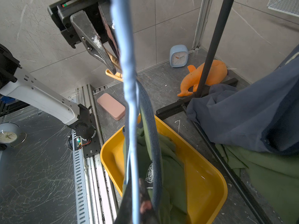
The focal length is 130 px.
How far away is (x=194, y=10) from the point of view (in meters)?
0.69

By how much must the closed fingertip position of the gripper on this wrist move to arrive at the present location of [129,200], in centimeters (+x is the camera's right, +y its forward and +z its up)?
(-0.2, -3.0, 0.8)

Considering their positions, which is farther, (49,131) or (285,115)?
(49,131)

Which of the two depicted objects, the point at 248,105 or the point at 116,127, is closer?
the point at 248,105

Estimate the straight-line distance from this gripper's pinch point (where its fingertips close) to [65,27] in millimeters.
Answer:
196

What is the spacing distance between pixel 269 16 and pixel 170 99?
440 millimetres

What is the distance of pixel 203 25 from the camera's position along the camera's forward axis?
753mm

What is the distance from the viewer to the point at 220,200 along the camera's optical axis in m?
0.34

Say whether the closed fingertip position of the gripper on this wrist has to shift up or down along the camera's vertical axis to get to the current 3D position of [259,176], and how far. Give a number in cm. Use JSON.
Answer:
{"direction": "down", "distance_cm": 6.8}

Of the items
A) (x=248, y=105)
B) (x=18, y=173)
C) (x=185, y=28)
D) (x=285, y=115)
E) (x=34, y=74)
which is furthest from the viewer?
(x=185, y=28)

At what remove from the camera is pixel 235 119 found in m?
0.26

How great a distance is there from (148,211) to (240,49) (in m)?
0.78

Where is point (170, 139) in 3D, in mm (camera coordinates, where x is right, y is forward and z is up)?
(75, 464, -94)

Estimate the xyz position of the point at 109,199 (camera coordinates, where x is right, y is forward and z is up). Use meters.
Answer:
(-0.139, 0.414, -0.278)

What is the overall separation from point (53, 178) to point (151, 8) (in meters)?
0.80

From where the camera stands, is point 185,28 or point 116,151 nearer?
point 116,151

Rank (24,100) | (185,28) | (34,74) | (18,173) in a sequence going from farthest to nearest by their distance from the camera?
(185,28), (34,74), (18,173), (24,100)

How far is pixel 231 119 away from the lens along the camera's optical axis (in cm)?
27.3

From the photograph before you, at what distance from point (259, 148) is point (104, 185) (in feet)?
1.46

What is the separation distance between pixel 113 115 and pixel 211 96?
40.2 cm

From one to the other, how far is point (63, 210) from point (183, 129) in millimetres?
508

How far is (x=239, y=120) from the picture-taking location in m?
0.26

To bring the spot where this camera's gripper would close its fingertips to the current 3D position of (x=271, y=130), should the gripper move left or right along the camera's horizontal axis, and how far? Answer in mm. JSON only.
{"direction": "right", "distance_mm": 183}

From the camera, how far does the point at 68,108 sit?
0.38m

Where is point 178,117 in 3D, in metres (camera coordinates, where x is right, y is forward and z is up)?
(0.123, 0.554, -0.024)

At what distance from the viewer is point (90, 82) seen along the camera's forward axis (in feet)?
2.36

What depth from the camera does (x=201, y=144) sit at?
487mm
